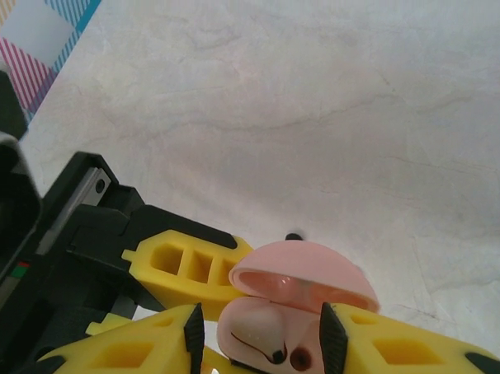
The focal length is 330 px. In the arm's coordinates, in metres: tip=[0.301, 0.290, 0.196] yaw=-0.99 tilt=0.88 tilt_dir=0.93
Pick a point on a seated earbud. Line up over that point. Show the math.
Seated earbud: pixel (260, 325)
Spot straight below the gripper: (274, 320)
Offset right in the image ≈ -0.004 m
Offset up in the image ≈ -0.001 m
Image right, in the arm's axes = (cos(yaw), sin(yaw)) = (cos(-0.99), sin(-0.99)) = (0.549, -0.836)
Image up, in the arm's axes = (-sin(yaw), cos(yaw)) = (0.836, 0.549)
Move = offset right × image right + offset up × image up = -0.004 × (0.549, -0.836) + (-0.001) × (0.836, 0.549) = (-0.003, 0.003) m
Goal = tip + move = (0.301, 0.290) + (-0.003, 0.003) = (0.298, 0.293) m
Distance to move = √((-0.003)² + 0.003²) = 0.004 m
Already lined up (within 0.02 m)? 0.004 < 0.02, so yes
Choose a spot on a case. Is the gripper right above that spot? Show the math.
Case: pixel (313, 329)
Spot straight below the gripper: (274, 320)
Offset right in the image ≈ 0.011 m
Offset up in the image ≈ -0.003 m
Image right, in the arm's axes = (cos(yaw), sin(yaw)) = (cos(-0.99), sin(-0.99)) = (0.549, -0.836)
Image up, in the arm's axes = (-sin(yaw), cos(yaw)) = (0.836, 0.549)
Move = offset right × image right + offset up × image up = 0.011 × (0.549, -0.836) + (-0.003) × (0.836, 0.549) = (0.004, -0.011) m
Goal = tip + move = (0.301, 0.290) + (0.004, -0.011) = (0.305, 0.279) m
Distance to move = √(0.004² + (-0.011)²) = 0.012 m
Lined up (within 0.02 m)? 0.012 < 0.02, so yes
